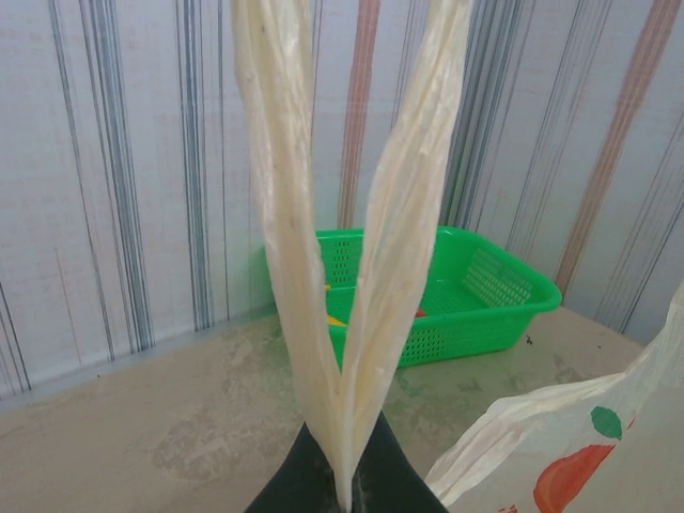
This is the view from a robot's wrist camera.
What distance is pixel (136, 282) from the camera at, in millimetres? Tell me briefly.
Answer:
I'd say 509 mm.
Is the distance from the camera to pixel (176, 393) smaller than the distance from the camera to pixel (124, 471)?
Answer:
no
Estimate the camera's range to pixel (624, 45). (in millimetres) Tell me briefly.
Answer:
The camera is 633 mm from pixel (624, 45).
